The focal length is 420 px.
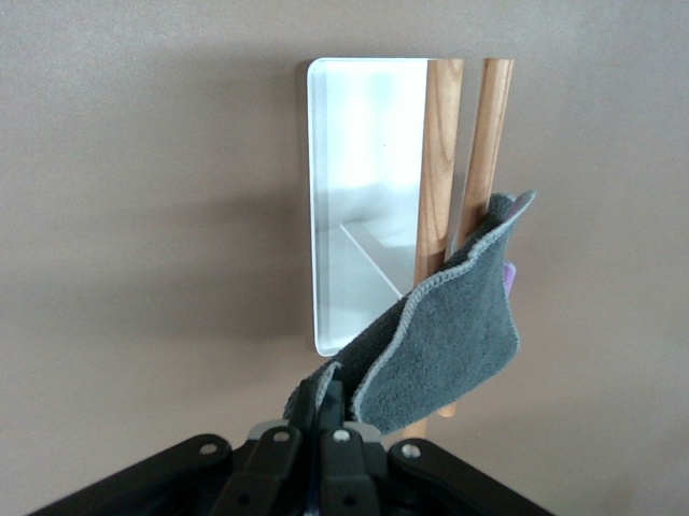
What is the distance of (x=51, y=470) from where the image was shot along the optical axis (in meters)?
0.352

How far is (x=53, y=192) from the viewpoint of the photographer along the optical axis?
10.47 inches

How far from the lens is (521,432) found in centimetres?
51.6

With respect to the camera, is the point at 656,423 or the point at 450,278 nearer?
the point at 450,278

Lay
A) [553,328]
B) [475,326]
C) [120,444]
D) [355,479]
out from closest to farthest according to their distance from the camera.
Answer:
[355,479] < [475,326] < [120,444] < [553,328]

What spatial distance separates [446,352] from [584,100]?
0.266 meters

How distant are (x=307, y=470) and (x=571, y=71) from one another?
1.163 ft

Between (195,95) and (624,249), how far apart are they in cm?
43.2

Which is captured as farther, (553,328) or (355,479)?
(553,328)

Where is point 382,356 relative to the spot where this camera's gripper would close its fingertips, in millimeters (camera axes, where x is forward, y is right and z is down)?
(14, 25, -22)

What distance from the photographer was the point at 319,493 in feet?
0.310

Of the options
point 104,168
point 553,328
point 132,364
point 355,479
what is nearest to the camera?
point 355,479

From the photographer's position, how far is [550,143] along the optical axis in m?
0.354

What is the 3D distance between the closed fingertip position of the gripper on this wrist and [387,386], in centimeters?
3.5

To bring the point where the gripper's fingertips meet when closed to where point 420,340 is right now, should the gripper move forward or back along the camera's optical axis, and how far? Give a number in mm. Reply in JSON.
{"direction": "forward", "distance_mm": 38}

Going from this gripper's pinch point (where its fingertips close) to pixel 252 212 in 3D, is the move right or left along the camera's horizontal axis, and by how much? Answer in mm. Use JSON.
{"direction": "left", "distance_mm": 60}

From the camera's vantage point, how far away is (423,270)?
214 mm

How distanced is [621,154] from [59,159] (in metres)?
0.449

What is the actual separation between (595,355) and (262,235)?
1.380 feet

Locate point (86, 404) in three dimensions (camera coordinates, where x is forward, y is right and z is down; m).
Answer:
(0.336, -0.212, 0.116)

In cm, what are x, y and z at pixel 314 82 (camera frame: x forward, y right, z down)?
(28.0, -2.2, -12.2)

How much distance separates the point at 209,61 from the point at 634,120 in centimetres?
35.9

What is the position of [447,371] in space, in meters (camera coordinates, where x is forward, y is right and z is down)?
(0.225, 0.054, 0.059)

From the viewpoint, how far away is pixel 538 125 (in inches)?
13.52

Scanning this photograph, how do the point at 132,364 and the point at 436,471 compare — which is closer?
the point at 436,471

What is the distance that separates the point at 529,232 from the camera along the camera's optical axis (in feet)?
1.271

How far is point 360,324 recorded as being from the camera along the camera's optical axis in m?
0.373
